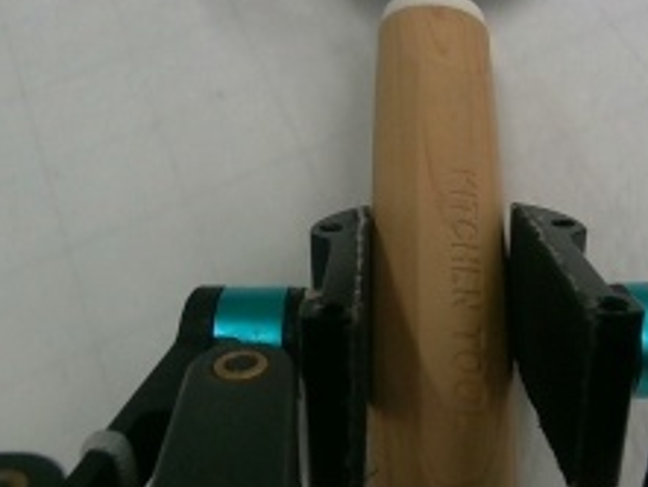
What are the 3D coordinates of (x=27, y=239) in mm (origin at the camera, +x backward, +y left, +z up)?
(-125, 56, 1)

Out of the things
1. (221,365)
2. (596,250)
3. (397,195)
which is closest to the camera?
(221,365)

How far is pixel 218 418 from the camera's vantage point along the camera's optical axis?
6.0 centimetres

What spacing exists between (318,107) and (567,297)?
0.075 metres

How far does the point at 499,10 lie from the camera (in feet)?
0.440

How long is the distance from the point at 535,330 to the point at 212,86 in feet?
0.283

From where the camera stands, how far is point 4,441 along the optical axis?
0.364ft

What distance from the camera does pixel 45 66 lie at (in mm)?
141

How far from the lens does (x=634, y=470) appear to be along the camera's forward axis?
9.4 centimetres

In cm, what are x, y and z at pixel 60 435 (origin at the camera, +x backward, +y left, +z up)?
(-11.0, 4.4, -3.2)

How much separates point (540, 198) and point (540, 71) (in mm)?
29

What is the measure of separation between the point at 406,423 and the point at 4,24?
0.128 meters

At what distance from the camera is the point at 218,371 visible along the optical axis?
67 mm

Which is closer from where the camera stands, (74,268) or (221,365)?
(221,365)

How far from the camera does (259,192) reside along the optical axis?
12.4 centimetres

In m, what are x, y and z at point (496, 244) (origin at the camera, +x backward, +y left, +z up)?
(-0.088, -0.024, 0.000)

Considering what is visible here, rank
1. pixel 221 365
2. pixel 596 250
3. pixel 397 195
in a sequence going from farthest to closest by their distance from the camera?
pixel 596 250 > pixel 397 195 > pixel 221 365

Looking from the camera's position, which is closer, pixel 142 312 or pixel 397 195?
pixel 397 195

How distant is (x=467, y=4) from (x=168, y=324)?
0.075m

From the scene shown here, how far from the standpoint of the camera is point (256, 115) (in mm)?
130

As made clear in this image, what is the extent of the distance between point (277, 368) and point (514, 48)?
0.309 feet

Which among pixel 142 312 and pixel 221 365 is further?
pixel 142 312

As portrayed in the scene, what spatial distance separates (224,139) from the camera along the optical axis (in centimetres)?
12.9
